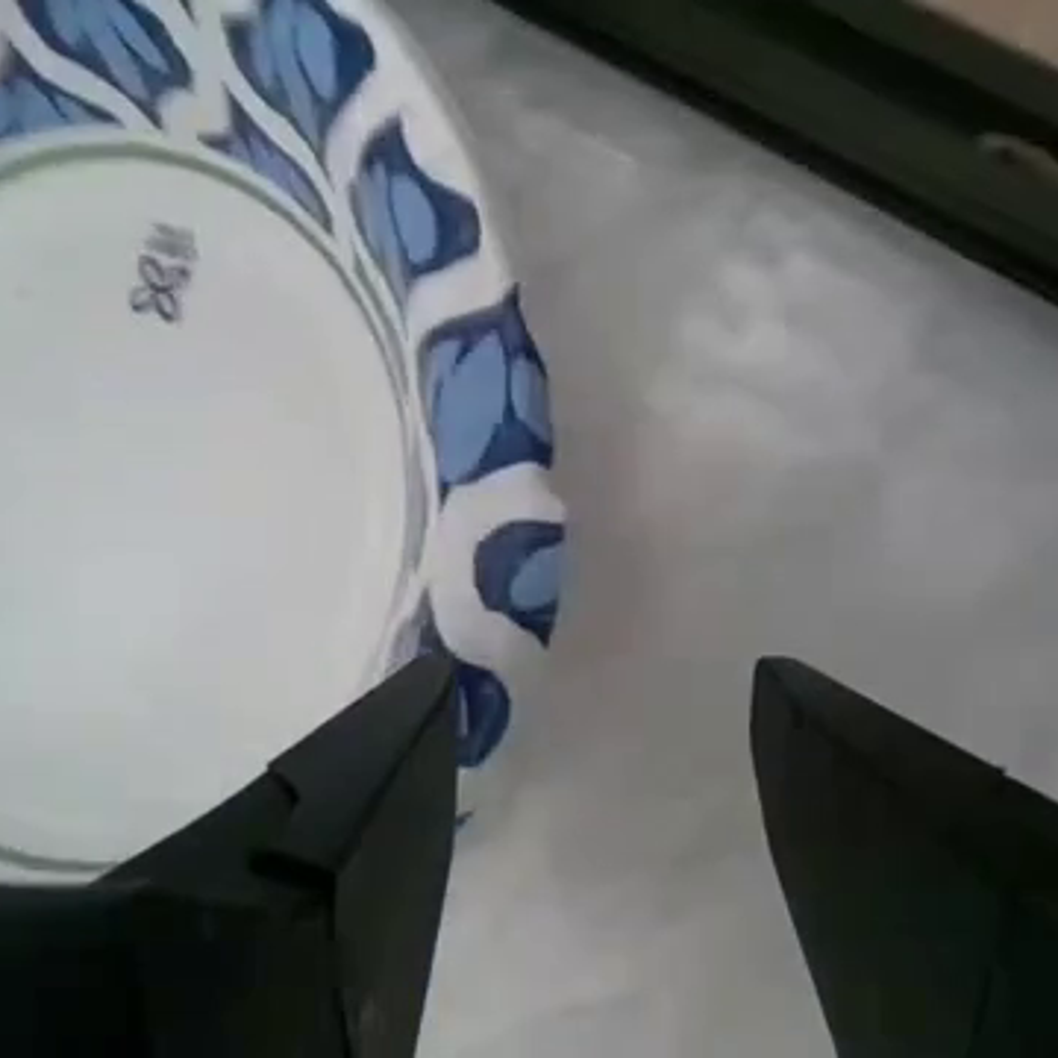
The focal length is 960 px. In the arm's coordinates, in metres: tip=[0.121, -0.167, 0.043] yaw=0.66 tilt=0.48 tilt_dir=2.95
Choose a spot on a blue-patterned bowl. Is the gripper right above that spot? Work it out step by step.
Blue-patterned bowl: pixel (154, 465)
Spot straight below the gripper: (674, 653)
Offset right in the image ~ -0.100 m
Offset up in the image ~ 0.032 m
Image right, in the arm's axes = (cos(yaw), sin(yaw)) = (cos(0.66), sin(0.66)) = (0.790, 0.613)
Image up, in the arm's axes = (-sin(yaw), cos(yaw)) = (-0.613, 0.790)
Move = offset right * image right + offset up * image up = -0.100 * (0.790, 0.613) + 0.032 * (-0.613, 0.790) = (-0.099, -0.036) m
New position = tip + move = (0.121, -0.167) + (-0.099, -0.036) = (0.022, -0.203) m
Distance to move = sqrt((-0.099)**2 + (-0.036)**2) = 0.105 m
Lined up (within 0.02 m)? 0.105 >= 0.02, so no
